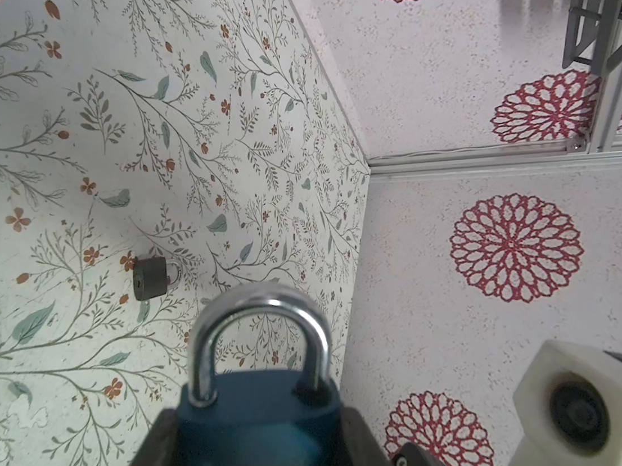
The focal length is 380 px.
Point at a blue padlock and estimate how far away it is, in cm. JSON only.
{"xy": [258, 421], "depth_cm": 8.0}
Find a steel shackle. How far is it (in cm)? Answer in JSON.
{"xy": [258, 297], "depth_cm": 8.2}
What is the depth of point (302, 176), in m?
0.588
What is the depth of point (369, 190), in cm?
92.3
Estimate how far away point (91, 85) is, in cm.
29.4
